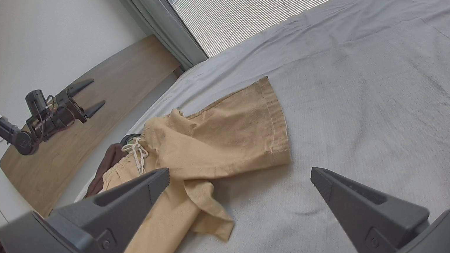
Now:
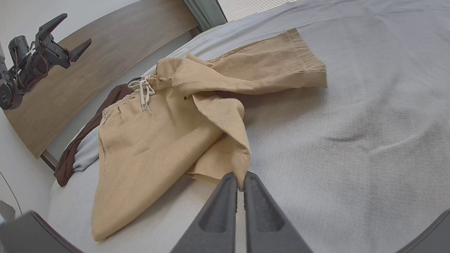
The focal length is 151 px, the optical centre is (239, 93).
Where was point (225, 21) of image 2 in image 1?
[205, 58]
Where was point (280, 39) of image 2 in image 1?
[254, 89]
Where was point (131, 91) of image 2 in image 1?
[125, 154]
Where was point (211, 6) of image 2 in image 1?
[190, 45]
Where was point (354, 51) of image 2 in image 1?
[320, 104]
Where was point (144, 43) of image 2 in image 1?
[131, 93]
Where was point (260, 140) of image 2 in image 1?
[241, 213]
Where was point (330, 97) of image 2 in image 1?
[296, 168]
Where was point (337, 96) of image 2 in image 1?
[302, 166]
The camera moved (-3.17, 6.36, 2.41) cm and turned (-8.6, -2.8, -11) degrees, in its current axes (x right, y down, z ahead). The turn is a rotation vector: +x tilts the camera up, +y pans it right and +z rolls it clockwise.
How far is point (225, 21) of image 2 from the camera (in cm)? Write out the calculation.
Match in image 1: (205, 58)
Lens distortion: small
Without the rotation = (205, 58) rotated by (8.6, 2.8, 11) degrees = (221, 28)
Parallax in y = 28 - 21 = 7 px, too small to triangulate
Depth ~ 119.4 cm
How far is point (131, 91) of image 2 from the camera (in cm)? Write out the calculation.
Match in image 1: (125, 154)
Lens distortion: too large to triangulate
Depth ~ 40.8 cm
